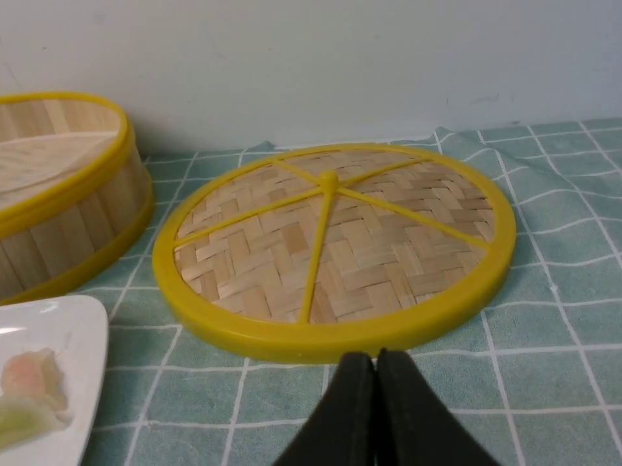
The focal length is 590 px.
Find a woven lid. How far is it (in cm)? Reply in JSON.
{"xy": [330, 245], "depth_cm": 38.2}
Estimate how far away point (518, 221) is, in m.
0.427
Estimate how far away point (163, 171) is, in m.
0.560
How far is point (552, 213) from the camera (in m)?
0.428
